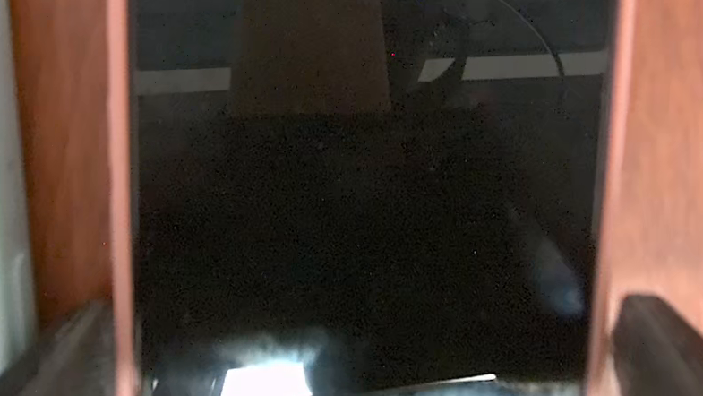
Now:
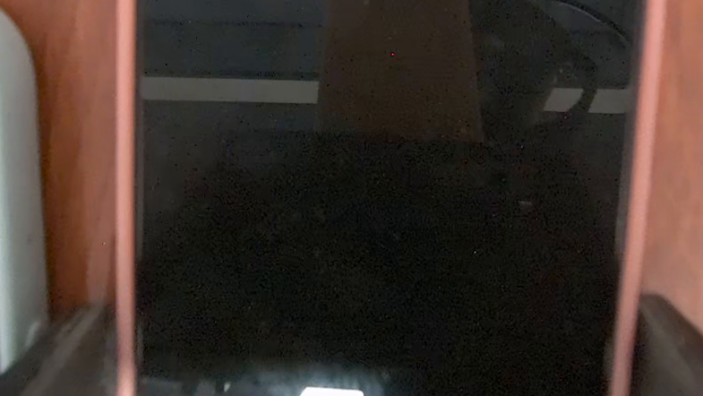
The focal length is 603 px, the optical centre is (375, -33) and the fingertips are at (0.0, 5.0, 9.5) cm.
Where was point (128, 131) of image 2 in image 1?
[121, 73]
